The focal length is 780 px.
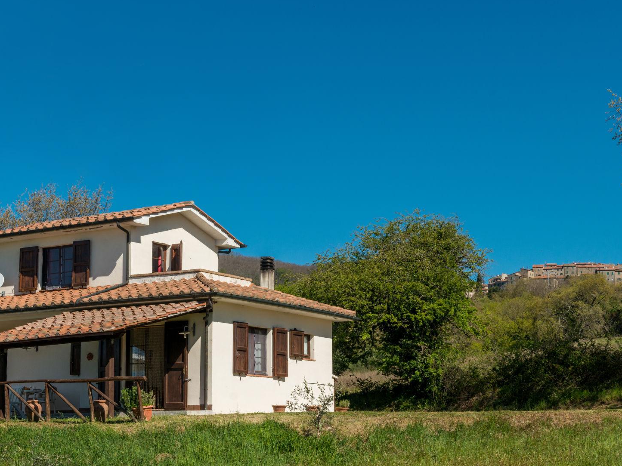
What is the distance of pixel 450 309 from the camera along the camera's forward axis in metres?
29.9

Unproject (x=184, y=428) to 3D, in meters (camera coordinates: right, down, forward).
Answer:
(-2.62, 4.07, 16.18)

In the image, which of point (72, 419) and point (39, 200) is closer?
point (72, 419)

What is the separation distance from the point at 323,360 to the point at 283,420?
25.5 ft

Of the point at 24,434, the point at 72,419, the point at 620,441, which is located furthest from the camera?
the point at 72,419

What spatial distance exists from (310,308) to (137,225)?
5.75 m

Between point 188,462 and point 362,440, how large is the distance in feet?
11.2

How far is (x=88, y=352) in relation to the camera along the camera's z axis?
72.0 feet

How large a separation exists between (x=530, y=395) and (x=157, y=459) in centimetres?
1574

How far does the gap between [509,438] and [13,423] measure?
11.3 meters

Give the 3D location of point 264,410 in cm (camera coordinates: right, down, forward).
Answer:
(-129, 497, 2182)

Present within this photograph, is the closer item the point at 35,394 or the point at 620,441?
the point at 620,441

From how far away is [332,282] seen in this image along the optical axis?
32867mm

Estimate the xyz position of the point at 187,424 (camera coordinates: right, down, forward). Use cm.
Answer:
(-265, 409, 1668)

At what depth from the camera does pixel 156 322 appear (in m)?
19.0

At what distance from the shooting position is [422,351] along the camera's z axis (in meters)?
29.5

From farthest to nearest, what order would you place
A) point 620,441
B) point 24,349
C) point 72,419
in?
point 24,349, point 72,419, point 620,441

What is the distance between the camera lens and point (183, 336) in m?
20.6

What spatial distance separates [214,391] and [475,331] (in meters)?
14.1

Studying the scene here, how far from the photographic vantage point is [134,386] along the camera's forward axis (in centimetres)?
1926

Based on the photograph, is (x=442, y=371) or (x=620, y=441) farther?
(x=442, y=371)

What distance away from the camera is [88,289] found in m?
23.6

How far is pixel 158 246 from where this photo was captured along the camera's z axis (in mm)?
24532
